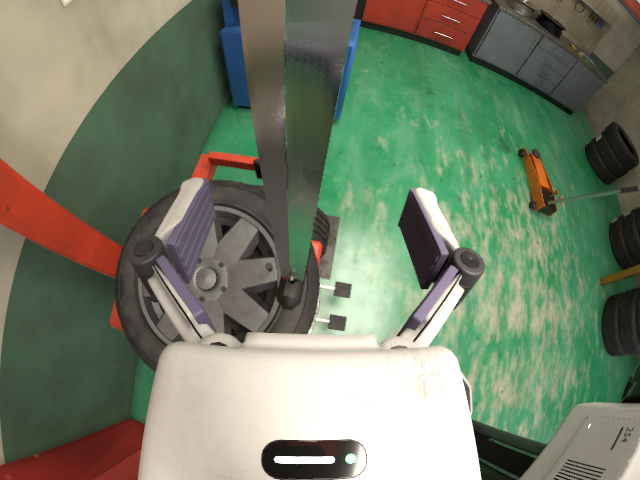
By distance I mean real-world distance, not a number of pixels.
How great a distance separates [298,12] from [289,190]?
0.290ft

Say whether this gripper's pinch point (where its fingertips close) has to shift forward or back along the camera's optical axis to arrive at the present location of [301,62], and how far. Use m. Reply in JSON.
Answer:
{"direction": "back", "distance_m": 0.069}

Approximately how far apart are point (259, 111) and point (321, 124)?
0.076 ft

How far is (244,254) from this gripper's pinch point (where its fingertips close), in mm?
581

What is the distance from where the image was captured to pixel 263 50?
6.4 centimetres

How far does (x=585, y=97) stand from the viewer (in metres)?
2.136

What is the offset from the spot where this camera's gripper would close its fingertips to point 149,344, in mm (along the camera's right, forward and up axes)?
(-411, 424, -275)

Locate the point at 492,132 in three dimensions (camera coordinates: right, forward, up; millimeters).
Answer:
(1588, 2091, 990)

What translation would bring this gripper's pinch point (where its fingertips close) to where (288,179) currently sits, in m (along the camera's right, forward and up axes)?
(-0.009, -0.012, 0.008)

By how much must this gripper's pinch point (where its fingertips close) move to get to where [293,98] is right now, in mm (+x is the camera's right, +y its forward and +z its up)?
(-3, -57, 24)

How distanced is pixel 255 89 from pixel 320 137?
0.103ft

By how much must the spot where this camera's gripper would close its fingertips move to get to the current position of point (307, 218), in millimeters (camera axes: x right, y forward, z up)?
(-2, 40, -6)

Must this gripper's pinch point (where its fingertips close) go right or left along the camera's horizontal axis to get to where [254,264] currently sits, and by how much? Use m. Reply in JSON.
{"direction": "left", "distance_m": 0.156}

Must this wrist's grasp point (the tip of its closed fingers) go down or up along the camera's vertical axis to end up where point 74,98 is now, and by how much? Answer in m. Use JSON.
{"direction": "up", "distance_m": 0.444}

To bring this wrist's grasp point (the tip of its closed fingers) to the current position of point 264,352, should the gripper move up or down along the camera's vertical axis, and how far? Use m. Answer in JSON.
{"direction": "down", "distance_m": 0.044}

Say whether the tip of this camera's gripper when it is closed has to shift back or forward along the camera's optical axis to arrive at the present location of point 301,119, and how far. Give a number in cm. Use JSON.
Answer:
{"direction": "back", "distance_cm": 4.6}

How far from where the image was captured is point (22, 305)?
0.491 metres

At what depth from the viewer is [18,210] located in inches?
14.34

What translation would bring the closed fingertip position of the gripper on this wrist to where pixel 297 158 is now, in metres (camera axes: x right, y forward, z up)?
(-0.004, -0.025, 0.014)

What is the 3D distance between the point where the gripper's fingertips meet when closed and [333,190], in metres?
1.603
